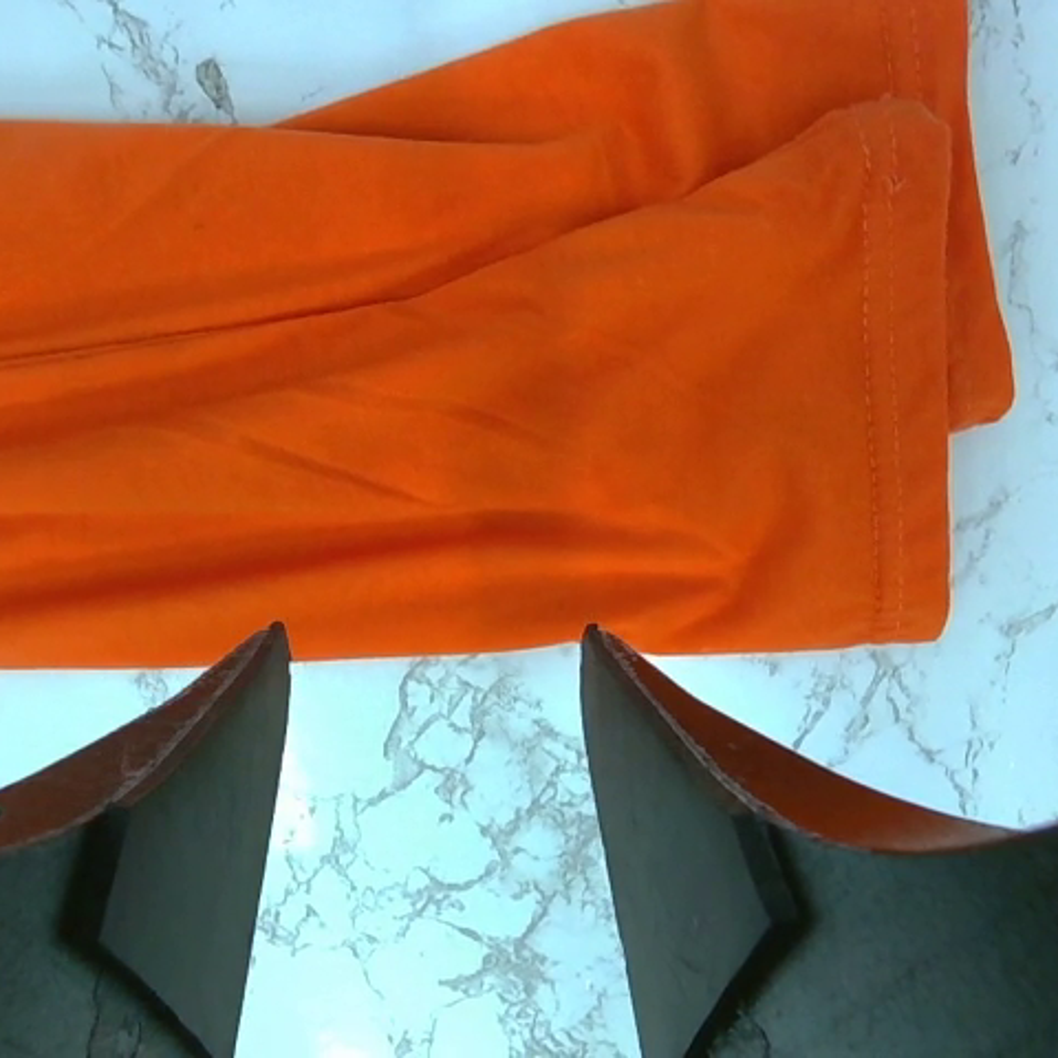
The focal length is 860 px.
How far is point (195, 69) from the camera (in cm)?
23.0
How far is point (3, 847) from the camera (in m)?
0.06
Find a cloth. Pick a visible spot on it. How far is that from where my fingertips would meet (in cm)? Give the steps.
Where the fingertips would meet: at (432, 651), depth: about 14.9 cm
Cloth: at (596, 320), depth: about 21.6 cm
Ahead = object depth - fingertip depth = 21.6 - 14.9 = 6.7 cm
Right of the fingertips: about 4.0 cm
Down from the fingertips: about -7.3 cm
Straight-line distance = sqrt(ahead^2 + right^2 + down^2) = sqrt(6.7^2 + 4.0^2 + (-7.3)^2) = 10.7 cm
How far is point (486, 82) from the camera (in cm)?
21.8
